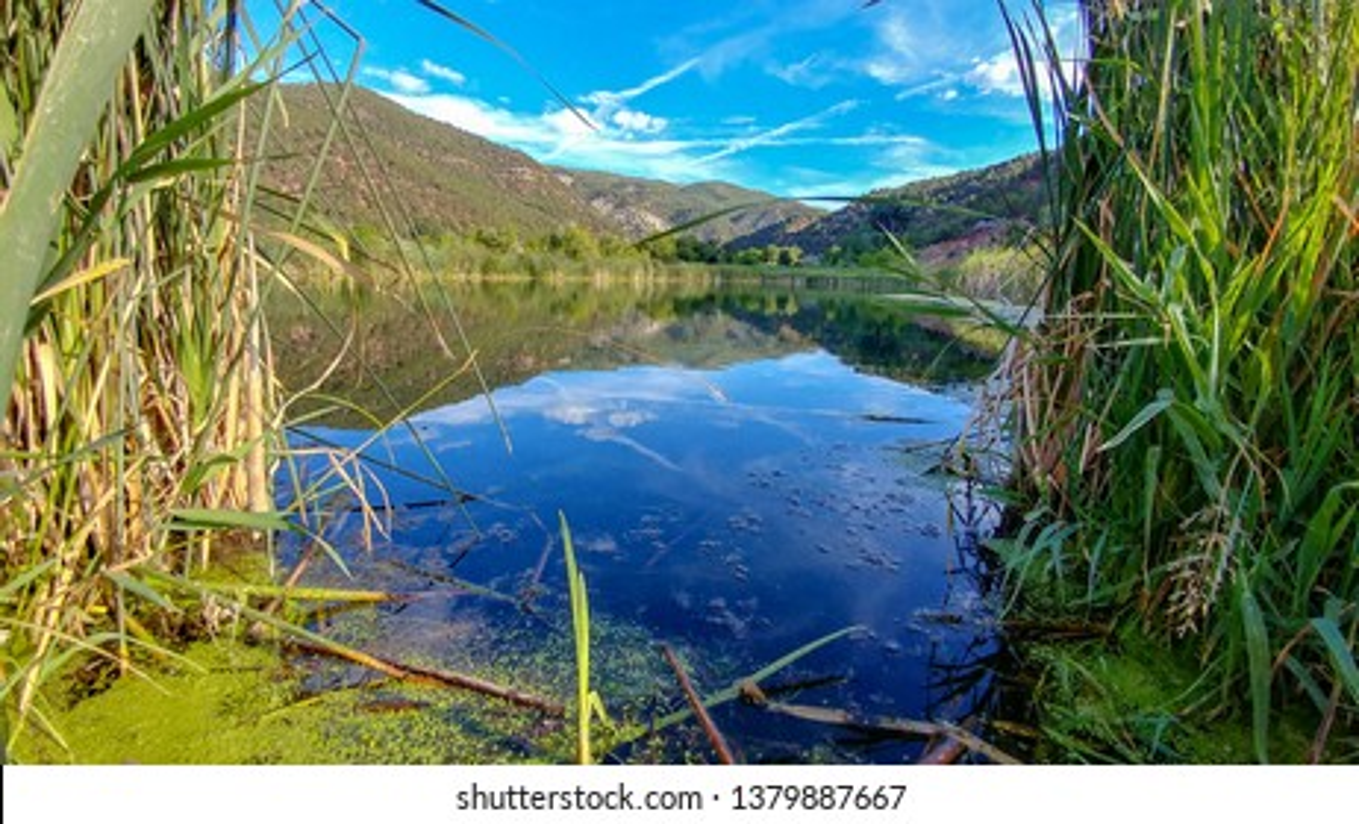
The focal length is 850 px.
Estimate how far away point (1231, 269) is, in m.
1.90
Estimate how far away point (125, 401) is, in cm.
191.6
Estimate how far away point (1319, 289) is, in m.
1.72
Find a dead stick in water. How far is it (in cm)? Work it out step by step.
Pixel: (433, 678)
Endpoints: (292, 643), (563, 707)
Size in the image = √((563 - 292)² + (707 - 643)²) = 278 px
Real size ≈ 65.0 cm
Distance from the camera = focal length × real size / size in the image = 850 × 65.0 / 278 = 198.7 cm
